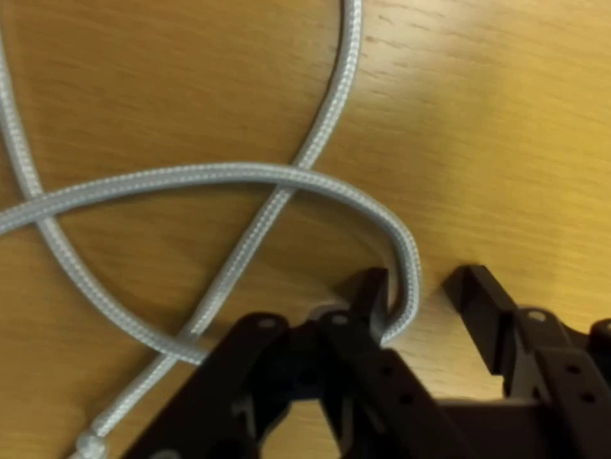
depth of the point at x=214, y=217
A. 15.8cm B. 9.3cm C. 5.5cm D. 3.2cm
A.
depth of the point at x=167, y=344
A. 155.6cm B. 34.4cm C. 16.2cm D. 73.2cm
C.
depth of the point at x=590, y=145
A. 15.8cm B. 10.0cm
A.
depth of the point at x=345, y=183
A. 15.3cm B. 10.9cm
A.
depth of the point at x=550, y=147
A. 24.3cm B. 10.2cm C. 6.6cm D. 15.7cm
D.
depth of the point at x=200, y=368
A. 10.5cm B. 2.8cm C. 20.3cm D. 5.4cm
A.
